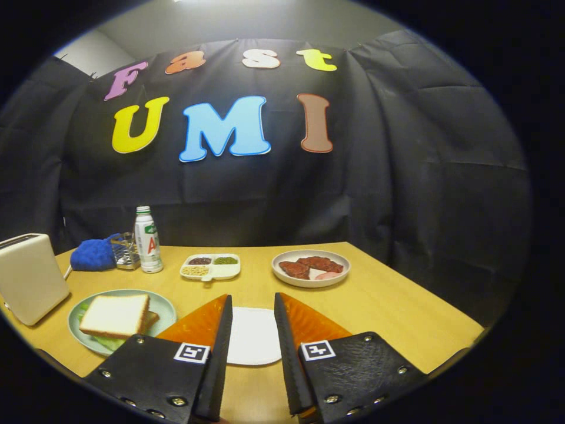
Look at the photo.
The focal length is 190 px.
the bottle at <147, 239> depth estimate	39.3 cm.
the wooden worktop at <389, 307> depth estimate	27.4 cm.
depth to the green plate at <163, 307>	23.5 cm.
the spot at <160, 153> depth from viewpoint	60.6 cm.
camera-to-divided dish at <211, 267> distance	46.0 cm.
closer to camera (the spot at <371, 284> vs the spot at <381, 165>)	The spot at <371, 284>.
